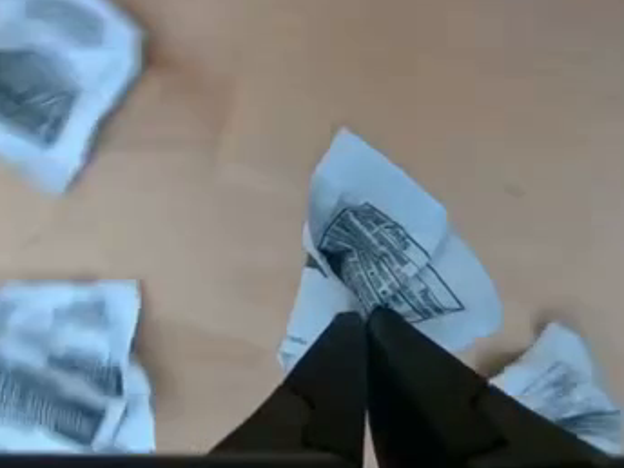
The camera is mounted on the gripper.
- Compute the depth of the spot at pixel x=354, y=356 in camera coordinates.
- 82 mm.
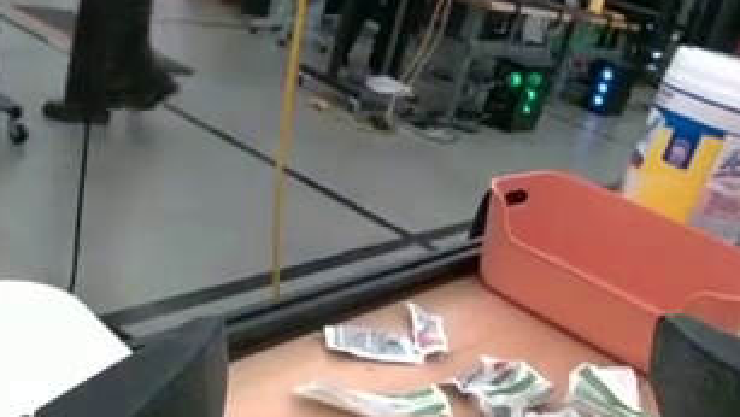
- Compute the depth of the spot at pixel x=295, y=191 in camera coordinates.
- 2936 mm.
